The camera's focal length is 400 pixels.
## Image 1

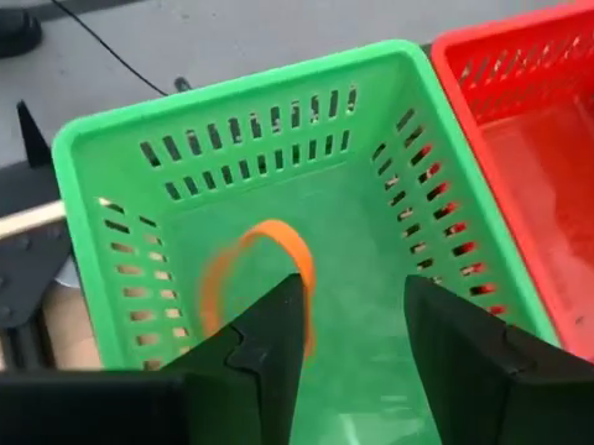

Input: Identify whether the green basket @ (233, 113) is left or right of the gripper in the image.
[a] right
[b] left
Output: b
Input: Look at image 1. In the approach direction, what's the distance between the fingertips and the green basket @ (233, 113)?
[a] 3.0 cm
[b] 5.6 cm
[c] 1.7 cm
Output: a
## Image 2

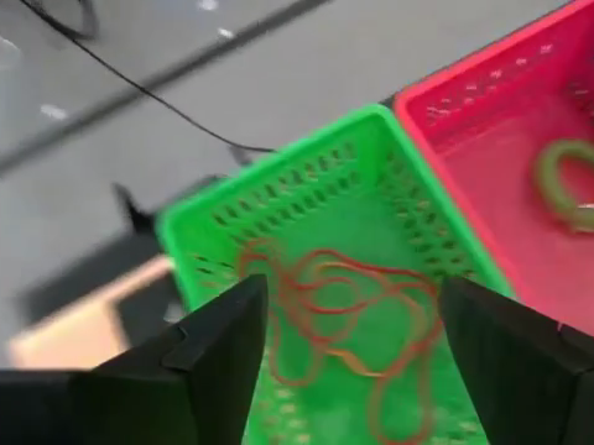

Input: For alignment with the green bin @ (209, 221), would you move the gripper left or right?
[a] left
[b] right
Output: a
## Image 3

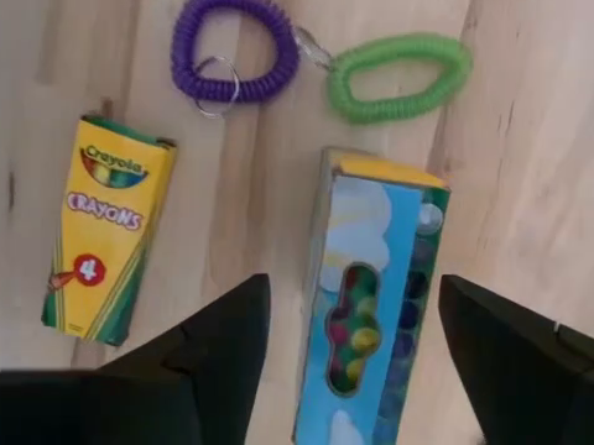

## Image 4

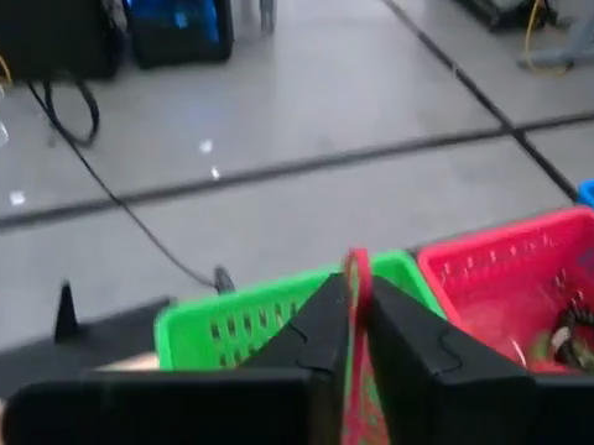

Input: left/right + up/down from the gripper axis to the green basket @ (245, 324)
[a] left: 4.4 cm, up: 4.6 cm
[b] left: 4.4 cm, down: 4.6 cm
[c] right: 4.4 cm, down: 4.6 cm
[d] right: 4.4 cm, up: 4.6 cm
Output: b
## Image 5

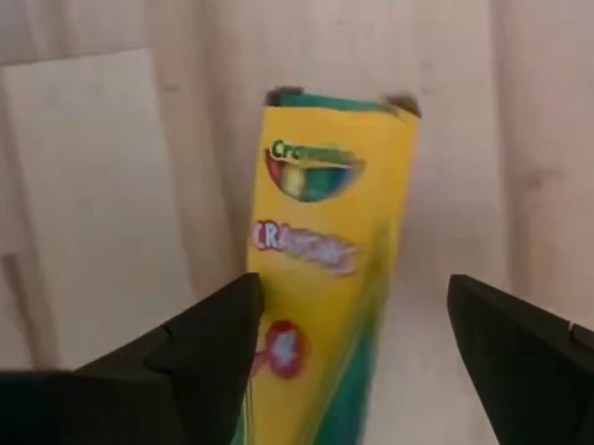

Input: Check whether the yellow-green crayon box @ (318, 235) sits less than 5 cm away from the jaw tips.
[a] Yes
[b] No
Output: a
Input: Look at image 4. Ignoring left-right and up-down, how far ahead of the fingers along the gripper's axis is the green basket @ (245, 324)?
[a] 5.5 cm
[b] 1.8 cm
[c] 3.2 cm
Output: a
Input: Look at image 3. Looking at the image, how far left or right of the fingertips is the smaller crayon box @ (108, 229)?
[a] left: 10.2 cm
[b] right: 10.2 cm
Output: a
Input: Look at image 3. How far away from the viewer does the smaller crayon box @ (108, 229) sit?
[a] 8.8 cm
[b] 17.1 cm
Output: b
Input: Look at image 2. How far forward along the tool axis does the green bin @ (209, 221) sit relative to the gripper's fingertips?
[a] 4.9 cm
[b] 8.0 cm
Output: b
